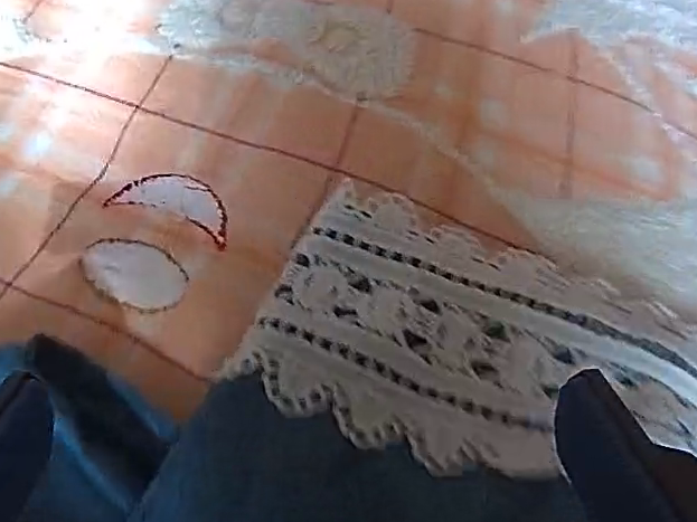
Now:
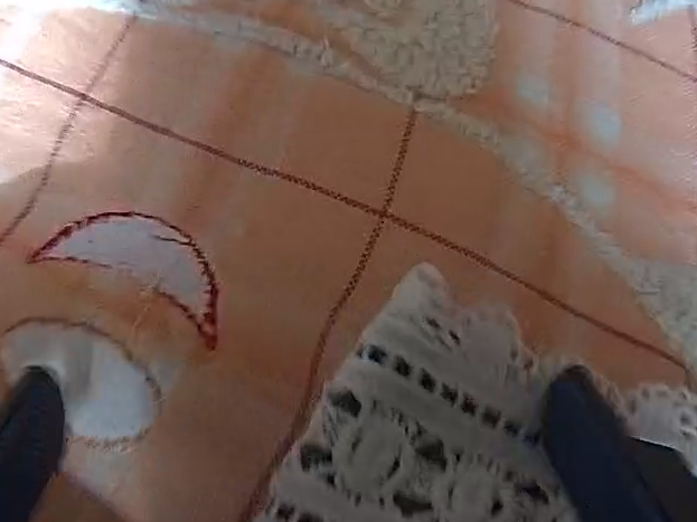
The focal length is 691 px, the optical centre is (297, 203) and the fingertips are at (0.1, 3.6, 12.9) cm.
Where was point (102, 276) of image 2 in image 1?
[151, 212]
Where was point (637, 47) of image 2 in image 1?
[524, 59]
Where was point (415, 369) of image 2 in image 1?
[341, 234]
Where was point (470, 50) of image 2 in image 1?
[398, 69]
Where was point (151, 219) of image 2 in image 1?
[184, 177]
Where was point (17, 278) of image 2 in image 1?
[94, 216]
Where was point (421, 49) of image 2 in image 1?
[364, 69]
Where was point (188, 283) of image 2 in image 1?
[208, 214]
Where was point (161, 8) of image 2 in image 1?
[189, 51]
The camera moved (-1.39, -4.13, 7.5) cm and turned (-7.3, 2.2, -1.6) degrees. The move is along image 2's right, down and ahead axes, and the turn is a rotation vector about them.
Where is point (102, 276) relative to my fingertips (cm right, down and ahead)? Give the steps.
In image 1: (151, 212)
Lens distortion: small
With the camera's turn undone = (151, 212) rotated by (7.3, -2.2, 1.6) degrees = (123, 119)
Parallax in y = 119 − 276 = -157 px
Pixels from centre = 119 − 203 = -84 px
Depth = (focal length × move down − pixels from centre × move ahead) / parallax = (691 × (-4.13) − (-84) × 7.5) / (-157) = (-2853.83 − (-630)) / (-157) = -2223.83 / (-157) = 14.2 cm
Right of the camera = (x − centre x) × depth / focal length = (102 − 297) × 14.2 / 691 = -4.0 cm
Down from the camera = (y − centre y) × depth / focal length = (276 − 203) × 14.2 / 691 = 1.5 cm
Offset = (right, down, depth) − fingertips = (-4.0, 1.5, 14.2) − (0.1, 3.6, 12.9) = (-4.1, -2.1, 1.3) cm
If I closed now, would that point be between the fingertips? no
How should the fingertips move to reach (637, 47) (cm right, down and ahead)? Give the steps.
In image 1: (524, 59)
Lens distortion: too large to triangulate
Depth by eye ≈ 16.9 cm
Right of the camera ≈ 9.3 cm
Down from the camera ≈ -4.3 cm
Offset = (right, down, depth) − fingertips = (9.3, -4.3, 16.9) − (0.1, 3.6, 12.9) = (9.2, -7.9, 4.0) cm
If I closed now, would that point be between the fingertips? no
